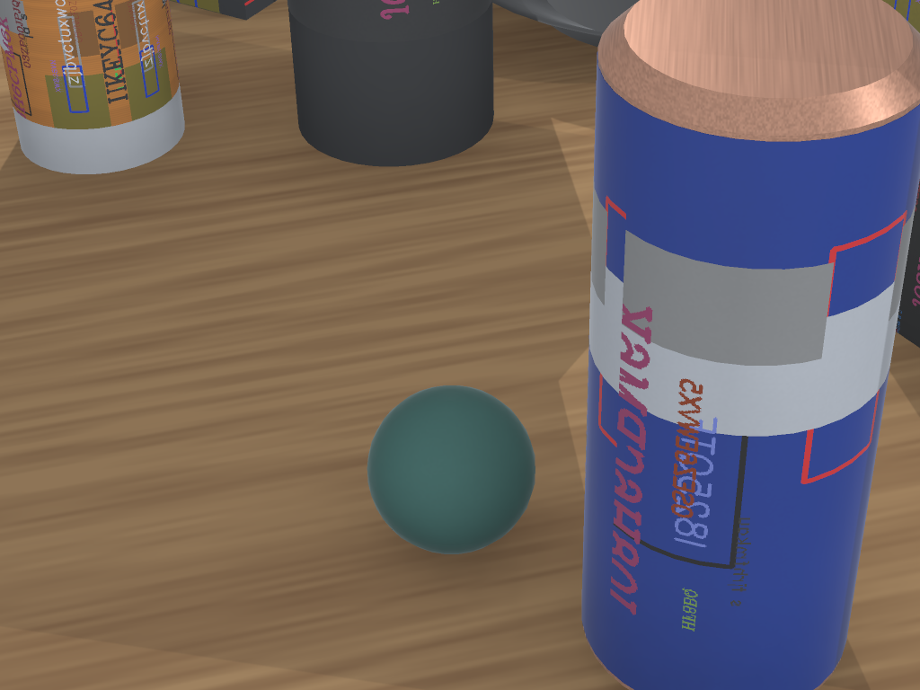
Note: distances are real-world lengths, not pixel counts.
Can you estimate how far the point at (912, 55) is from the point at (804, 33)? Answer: distance from the point at (804, 33) to the point at (912, 55) is roughly 17mm
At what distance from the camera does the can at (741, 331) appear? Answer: From the lens, the can at (741, 331) is about 273mm away.
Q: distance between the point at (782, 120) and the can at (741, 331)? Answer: The Euclidean distance from the point at (782, 120) to the can at (741, 331) measures 37mm.
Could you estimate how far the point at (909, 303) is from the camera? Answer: From the viewpoint of this photo, the point at (909, 303) is 422mm away.
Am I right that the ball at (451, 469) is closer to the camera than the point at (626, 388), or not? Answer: no
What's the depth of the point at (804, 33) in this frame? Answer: The range from the camera to the point at (804, 33) is 269mm.
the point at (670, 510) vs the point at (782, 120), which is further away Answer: Depth comparison of the point at (670, 510) and the point at (782, 120): the farther is the point at (670, 510).
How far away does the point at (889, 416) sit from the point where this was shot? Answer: The z-distance from the camera to the point at (889, 416) is 405mm.
